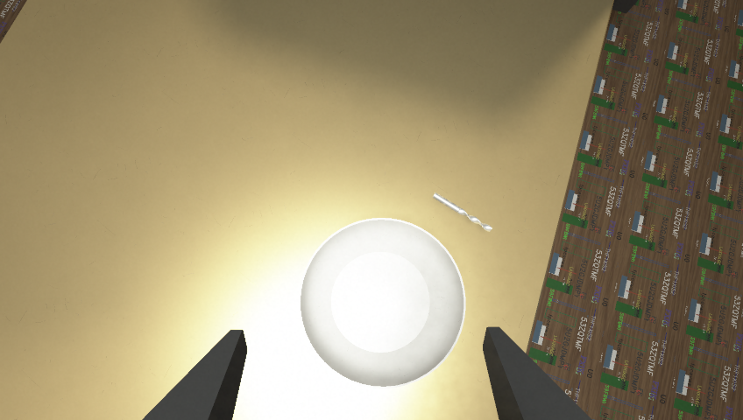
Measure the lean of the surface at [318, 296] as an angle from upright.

40 deg

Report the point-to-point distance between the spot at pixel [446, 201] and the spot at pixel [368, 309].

15.8 centimeters

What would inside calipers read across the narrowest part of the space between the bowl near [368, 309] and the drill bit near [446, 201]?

6.6 centimeters

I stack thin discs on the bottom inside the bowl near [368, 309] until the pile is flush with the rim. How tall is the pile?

5.6 centimeters

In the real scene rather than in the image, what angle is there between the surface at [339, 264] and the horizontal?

41 deg

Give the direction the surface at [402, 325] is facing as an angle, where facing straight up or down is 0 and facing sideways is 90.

0 deg

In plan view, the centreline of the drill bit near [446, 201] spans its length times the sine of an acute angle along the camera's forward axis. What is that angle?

33 deg

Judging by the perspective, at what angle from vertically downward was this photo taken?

13 deg

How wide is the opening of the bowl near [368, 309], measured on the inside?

16.6 centimeters

